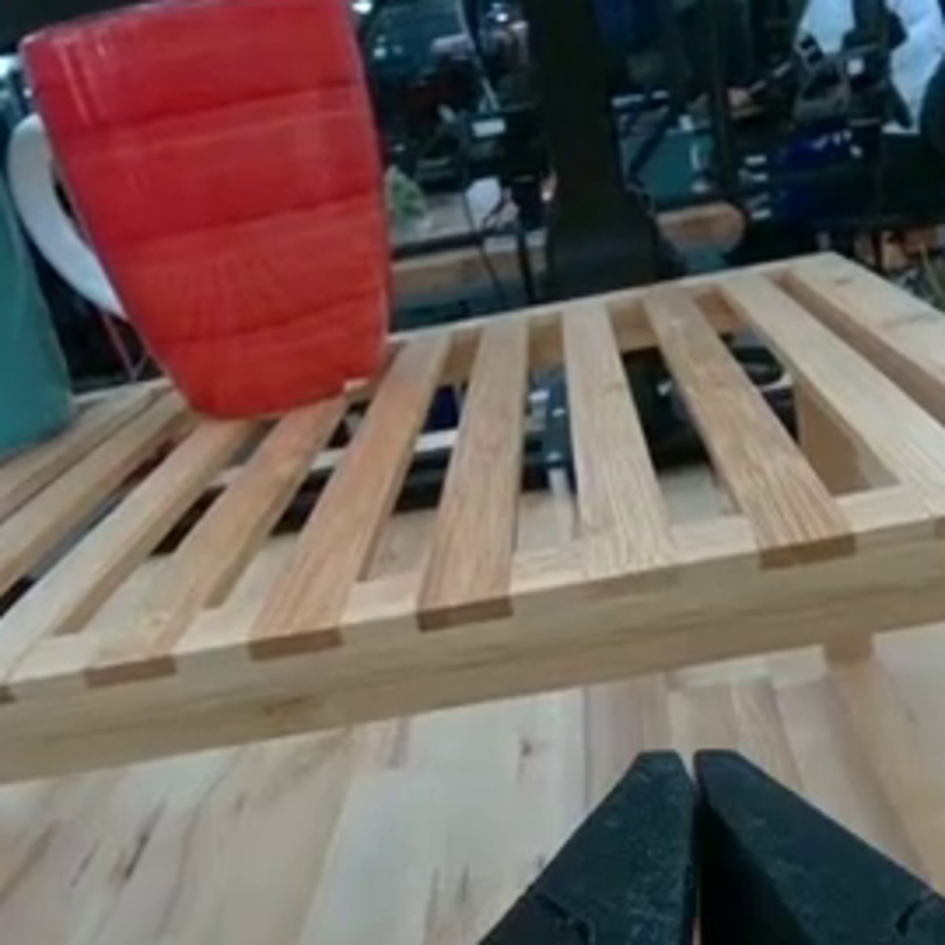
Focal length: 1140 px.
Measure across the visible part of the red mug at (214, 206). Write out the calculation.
Real span ≈ 11.0 cm
Opposite edges: (36, 241), (379, 175)
Span in the image = sqrt((379 - 36)^2 + (241 - 175)^2) = 349 px
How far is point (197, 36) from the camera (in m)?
0.299
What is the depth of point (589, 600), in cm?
19.4
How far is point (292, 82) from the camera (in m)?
0.310
